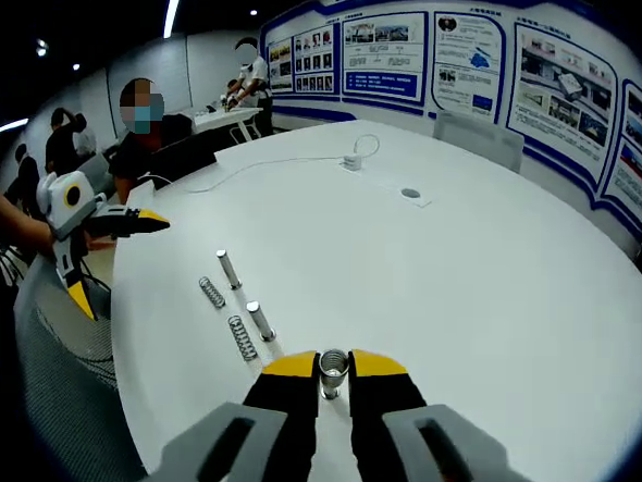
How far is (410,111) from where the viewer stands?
1.959 m

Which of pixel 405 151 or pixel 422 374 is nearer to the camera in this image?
pixel 422 374

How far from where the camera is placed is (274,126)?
444.1 centimetres

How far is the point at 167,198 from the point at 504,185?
0.962m

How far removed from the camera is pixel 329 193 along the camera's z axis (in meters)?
0.455

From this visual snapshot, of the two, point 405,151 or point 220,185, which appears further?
point 405,151

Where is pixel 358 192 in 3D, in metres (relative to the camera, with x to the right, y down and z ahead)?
(0.076, -0.100, 0.454)

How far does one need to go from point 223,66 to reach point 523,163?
5009mm

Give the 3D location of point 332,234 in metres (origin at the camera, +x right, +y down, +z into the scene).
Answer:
(0.017, -0.010, 0.352)

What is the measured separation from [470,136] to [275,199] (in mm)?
892

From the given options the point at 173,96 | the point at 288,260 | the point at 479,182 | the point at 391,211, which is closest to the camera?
the point at 288,260

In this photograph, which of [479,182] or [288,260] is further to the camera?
[479,182]

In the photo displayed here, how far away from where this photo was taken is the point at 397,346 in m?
0.206

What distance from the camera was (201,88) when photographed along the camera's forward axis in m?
3.276

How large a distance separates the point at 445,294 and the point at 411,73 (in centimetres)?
236.0

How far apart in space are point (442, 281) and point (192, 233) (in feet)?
1.364

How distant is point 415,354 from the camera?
0.196m

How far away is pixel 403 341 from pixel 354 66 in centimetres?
295.5

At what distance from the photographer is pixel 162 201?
492mm

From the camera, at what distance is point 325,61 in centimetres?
242.2

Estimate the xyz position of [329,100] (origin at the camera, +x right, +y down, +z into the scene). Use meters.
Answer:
(0.086, -1.987, 2.808)

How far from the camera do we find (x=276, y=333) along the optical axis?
0.742 ft

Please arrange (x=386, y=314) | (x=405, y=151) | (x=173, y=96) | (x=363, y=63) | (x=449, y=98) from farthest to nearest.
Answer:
(x=173, y=96), (x=363, y=63), (x=449, y=98), (x=405, y=151), (x=386, y=314)
